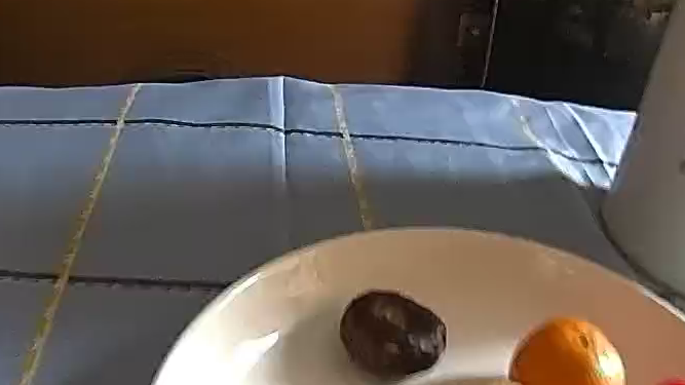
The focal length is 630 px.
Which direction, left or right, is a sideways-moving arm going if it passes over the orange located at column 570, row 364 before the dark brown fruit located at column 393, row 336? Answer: left
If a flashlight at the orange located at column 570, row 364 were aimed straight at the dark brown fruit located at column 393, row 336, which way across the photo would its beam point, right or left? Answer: left
